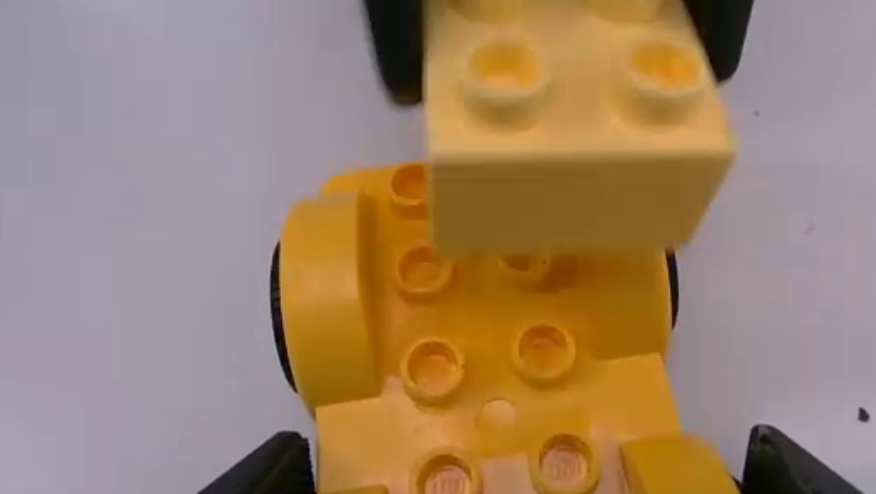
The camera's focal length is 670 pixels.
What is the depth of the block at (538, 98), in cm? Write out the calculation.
True span: about 3.0 cm
Edge pixels: (426, 102), (717, 93)
Span in the image = sqrt((717 - 426)^2 + (102 - 93)^2) = 291 px
Depth = focal length * true span / span in the image = 670 * 3.0 / 291 = 6.9 cm
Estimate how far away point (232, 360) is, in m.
0.12
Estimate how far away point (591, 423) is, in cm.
9.2
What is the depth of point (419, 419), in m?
0.09
